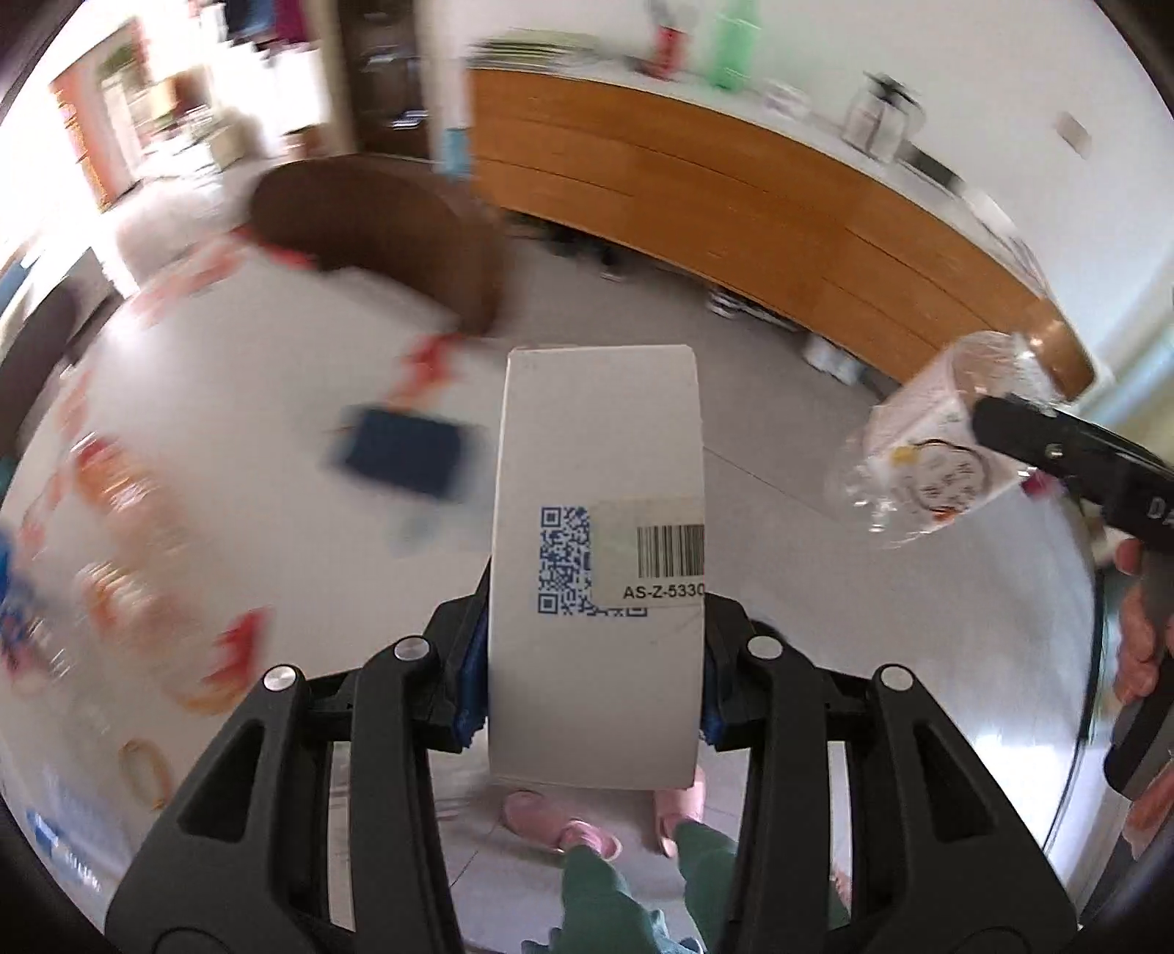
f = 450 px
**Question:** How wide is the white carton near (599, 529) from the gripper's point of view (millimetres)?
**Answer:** 41 mm

